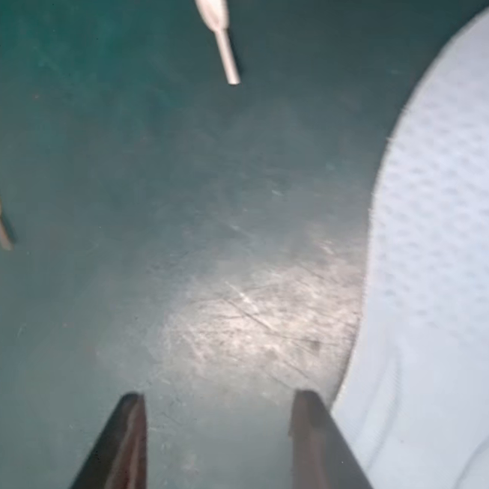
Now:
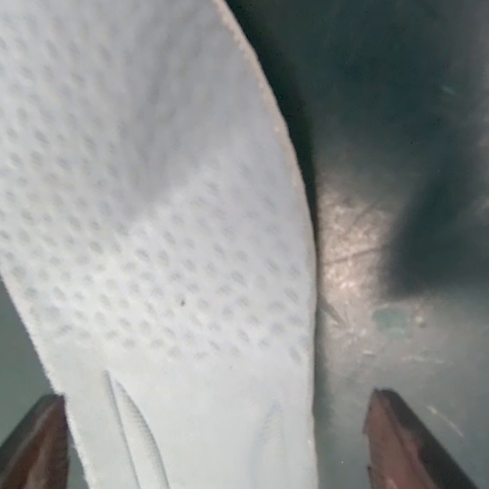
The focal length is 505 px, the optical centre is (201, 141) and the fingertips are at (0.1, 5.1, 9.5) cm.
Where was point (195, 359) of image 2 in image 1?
[481, 358]
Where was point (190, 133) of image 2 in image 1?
out of view
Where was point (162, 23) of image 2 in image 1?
out of view
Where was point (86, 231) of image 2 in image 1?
[454, 237]
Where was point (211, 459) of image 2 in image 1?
[440, 432]
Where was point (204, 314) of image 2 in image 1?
out of view
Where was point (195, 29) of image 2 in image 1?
out of view
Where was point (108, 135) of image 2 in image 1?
out of view
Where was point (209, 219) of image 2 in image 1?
out of view
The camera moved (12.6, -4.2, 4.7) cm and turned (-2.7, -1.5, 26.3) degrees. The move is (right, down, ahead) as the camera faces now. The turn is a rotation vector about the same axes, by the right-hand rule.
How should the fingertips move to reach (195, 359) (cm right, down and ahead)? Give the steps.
In image 1: (481, 358)
Lens distortion: small
With the camera's turn undone = (481, 358) rotated by (2.7, 1.5, -26.3) degrees = (557, 186)
Shift in x = 557 - 195 = 362 px
Pixels from centre = 557 - 201 = 356 px
Depth = (focal length × move right - pixels from centre × move ahead) / shift = (505 × 12.6 - 356 × 4.7) / 362 = (6363 - 1673.2) / 362 = 4689.8 / 362 = 13.0 cm
Right of the camera ≈ -0.1 cm
Down from the camera ≈ 5.2 cm
Offset = (right, down, depth) - fingertips = (-0.1, 5.2, 13.0) - (0.1, 5.1, 9.5) = (-0.2, 0.1, 3.5) cm
Would the fingertips close on that exact spot? no
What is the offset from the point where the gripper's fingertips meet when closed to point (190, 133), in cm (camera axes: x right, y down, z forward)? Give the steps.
In image 1: out of view, so can't triangulate
Estimated depth ≈ 10.5 cm
Right of the camera = (x - centre x) × depth / focal length = (190 - 201) × 10.5 / 505 = -0.2 cm
Down from the camera = (y - centre y) × depth / focal length = (133 - 141) × 10.5 / 505 = -0.2 cm
Offset = (right, down, depth) - fingertips = (-0.2, -0.2, 10.5) - (0.1, 5.1, 9.5) = (-0.3, -5.3, 1.0) cm
Would the fingertips close on that exact spot? no
